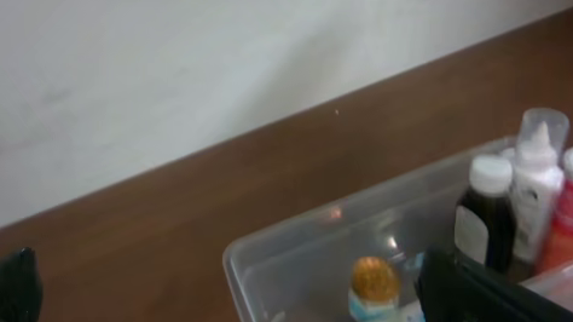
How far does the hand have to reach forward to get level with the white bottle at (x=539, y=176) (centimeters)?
Approximately 20.0 centimeters.

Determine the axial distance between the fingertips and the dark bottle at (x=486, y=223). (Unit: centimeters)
19.4 centimeters forward.

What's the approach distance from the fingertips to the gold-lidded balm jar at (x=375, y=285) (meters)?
0.165 meters from the fingertips.

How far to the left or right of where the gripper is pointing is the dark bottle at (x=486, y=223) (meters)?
Estimate: 0.218 meters right.

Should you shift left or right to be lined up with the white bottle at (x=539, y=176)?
Easy: right.

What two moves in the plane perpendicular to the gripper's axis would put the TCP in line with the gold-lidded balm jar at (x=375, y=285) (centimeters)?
It's 11.9 centimeters right and 19.0 centimeters down in the gripper's frame.

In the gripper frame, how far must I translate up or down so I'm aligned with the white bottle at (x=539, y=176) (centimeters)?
In the gripper frame, the vertical correction needed to align with the white bottle at (x=539, y=176) is 10.6 centimeters down.

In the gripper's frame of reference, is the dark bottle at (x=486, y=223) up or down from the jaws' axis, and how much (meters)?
The gripper's vertical error to the dark bottle at (x=486, y=223), expressed in its own frame, is 0.150 meters down.

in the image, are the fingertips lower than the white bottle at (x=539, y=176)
Yes.

